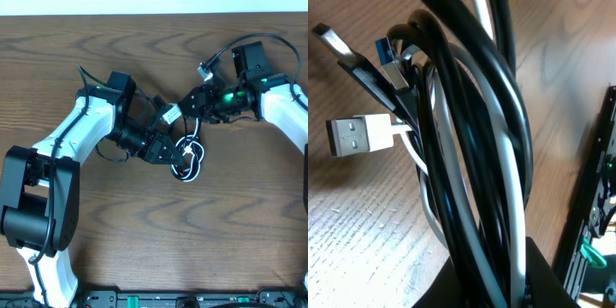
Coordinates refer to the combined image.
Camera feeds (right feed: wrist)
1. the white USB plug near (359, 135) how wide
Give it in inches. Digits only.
0.7
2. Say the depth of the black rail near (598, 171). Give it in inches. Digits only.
16.8
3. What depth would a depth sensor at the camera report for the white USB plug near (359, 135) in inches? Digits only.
4.8
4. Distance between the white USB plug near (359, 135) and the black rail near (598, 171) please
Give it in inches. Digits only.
14.8
